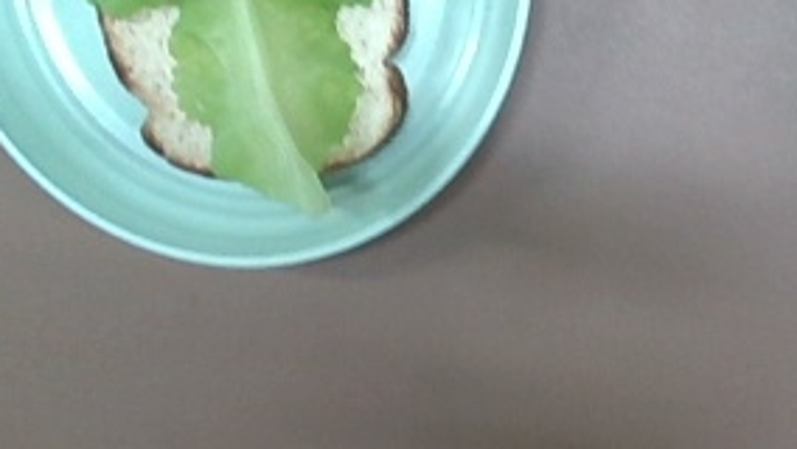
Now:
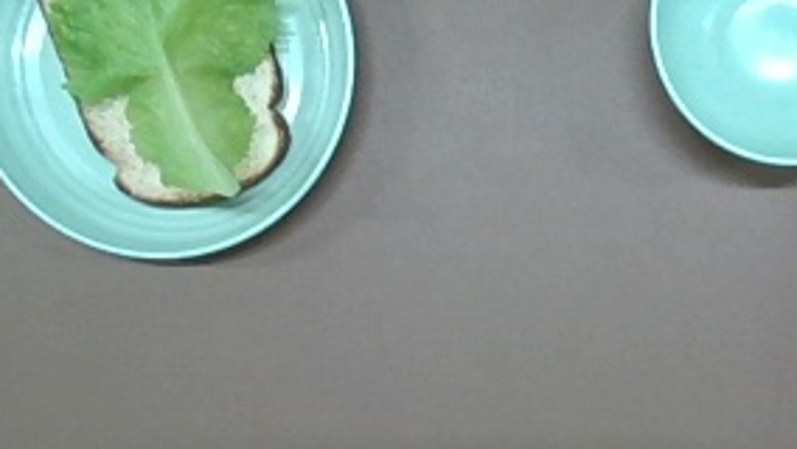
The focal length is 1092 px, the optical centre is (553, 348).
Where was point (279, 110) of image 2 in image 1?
[397, 65]
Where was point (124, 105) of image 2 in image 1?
[169, 23]
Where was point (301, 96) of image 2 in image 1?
[434, 47]
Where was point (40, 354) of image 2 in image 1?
[16, 344]
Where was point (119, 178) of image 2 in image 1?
[149, 128]
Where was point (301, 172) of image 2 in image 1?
[419, 162]
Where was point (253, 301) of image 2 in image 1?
[322, 325]
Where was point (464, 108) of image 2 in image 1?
[670, 105]
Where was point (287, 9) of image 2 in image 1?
out of view
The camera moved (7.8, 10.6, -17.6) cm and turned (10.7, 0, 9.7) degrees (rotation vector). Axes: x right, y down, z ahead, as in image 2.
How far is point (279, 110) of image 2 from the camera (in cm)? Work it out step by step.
Same point in image 1: (397, 65)
Lens distortion: small
Without the rotation = (397, 65) rotated by (-10.7, 0, -9.7) degrees = (374, 303)
Parallax in y = 303 − 110 = 193 px
Pixels from centre = 303 − 348 = -45 px
Depth = (focal length × move down − pixels from centre × move ahead) ÷ parallax = (1092 × 10.6 − (-45) × (-17.6)) ÷ 193 = (11575.2 − 792) ÷ 193 = 10783.2 ÷ 193 = 55.9 cm
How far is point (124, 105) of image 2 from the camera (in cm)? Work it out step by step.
Same point in image 1: (169, 23)
Lens distortion: small
Without the rotation = (169, 23) rotated by (-10.7, 0, -9.7) degrees = (150, 301)
Parallax in y = 301 − 105 = 196 px
Pixels from centre = 301 − 348 = -47 px
Depth = (focal length × move down − pixels from centre × move ahead) ÷ parallax = (1092 × 10.6 − (-47) × (-17.6)) ÷ 196 = (11575.2 − 827.2) ÷ 196 = 10748 ÷ 196 = 54.8 cm
